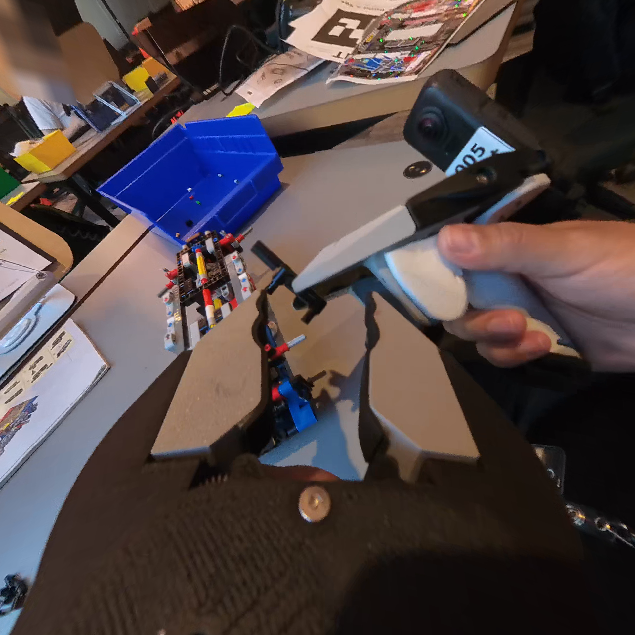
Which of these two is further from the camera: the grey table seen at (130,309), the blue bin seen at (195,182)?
The blue bin
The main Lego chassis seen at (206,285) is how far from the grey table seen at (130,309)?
10.6 inches
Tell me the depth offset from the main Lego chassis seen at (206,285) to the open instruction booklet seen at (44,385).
5.9 inches
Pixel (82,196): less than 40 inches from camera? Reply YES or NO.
NO
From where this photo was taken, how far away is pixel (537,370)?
5.8 inches
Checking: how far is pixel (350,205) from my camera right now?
14.1 inches
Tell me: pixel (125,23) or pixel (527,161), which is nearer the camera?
Pixel (527,161)
